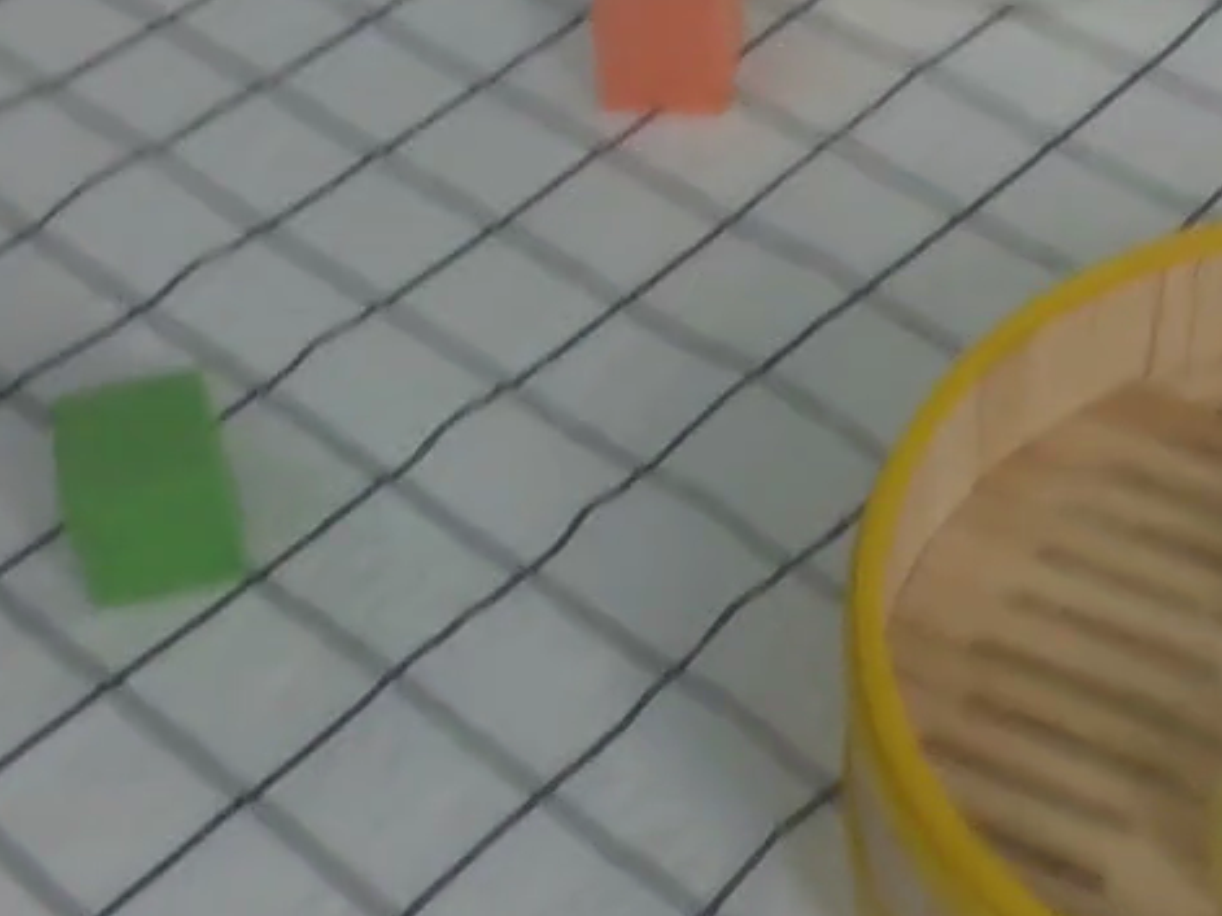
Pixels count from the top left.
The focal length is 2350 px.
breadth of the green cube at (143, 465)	3.6 cm
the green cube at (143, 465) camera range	51.8 cm
